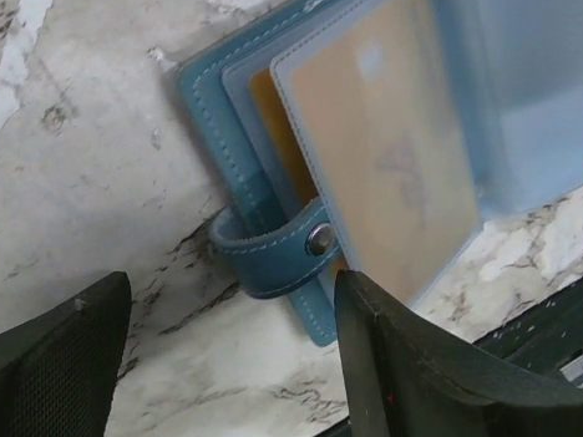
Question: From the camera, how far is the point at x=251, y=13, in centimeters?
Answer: approx. 13.8 cm

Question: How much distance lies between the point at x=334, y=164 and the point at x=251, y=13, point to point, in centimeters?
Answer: approx. 4.5 cm

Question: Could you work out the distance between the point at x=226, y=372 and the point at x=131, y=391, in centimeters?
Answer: approx. 3.1 cm

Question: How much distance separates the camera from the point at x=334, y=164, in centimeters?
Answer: approx. 13.9 cm

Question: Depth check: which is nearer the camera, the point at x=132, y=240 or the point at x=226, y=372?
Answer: the point at x=132, y=240

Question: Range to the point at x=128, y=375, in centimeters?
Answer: approx. 16.1 cm

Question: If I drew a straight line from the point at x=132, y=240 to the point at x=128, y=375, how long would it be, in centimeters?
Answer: approx. 4.5 cm

